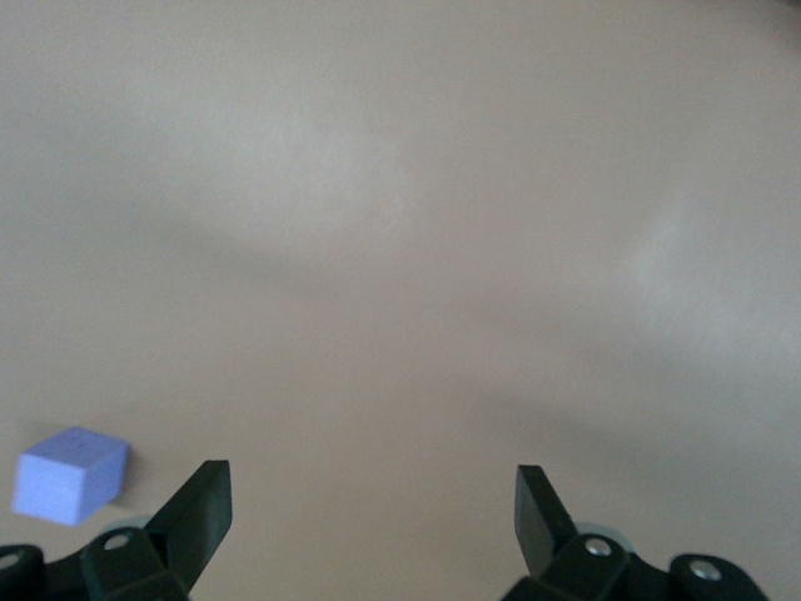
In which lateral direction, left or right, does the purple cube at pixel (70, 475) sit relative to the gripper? left
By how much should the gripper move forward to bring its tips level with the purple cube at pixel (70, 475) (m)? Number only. 0.251
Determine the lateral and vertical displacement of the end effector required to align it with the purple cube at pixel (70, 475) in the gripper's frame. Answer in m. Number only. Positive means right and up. (-0.285, -0.110)
